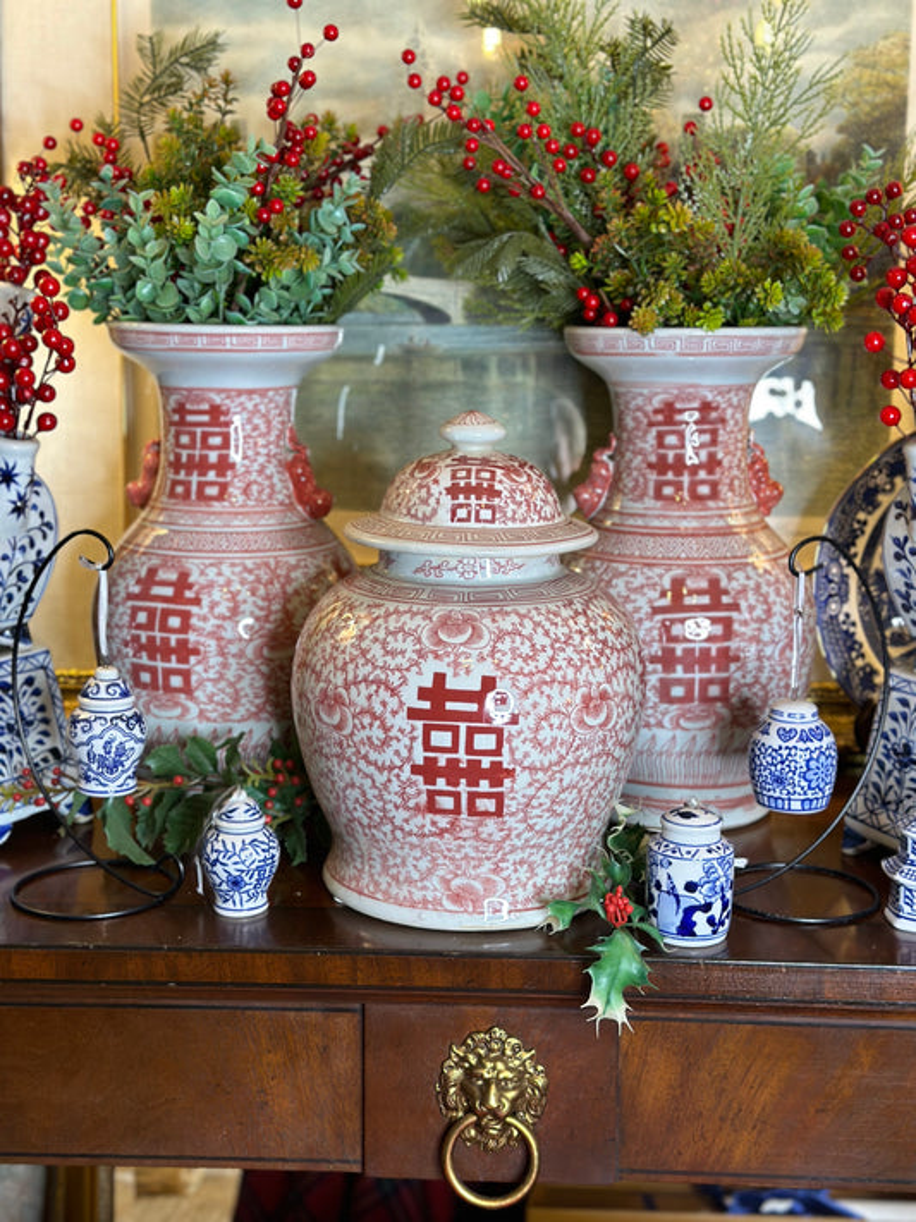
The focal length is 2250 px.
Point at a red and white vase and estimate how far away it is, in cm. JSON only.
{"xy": [468, 696], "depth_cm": 138.7}
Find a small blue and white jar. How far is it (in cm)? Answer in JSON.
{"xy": [690, 877], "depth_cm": 141.9}
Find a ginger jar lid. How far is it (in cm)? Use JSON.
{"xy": [471, 502], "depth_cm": 143.3}
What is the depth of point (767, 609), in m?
1.58
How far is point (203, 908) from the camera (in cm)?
148.8
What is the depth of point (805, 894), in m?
1.51
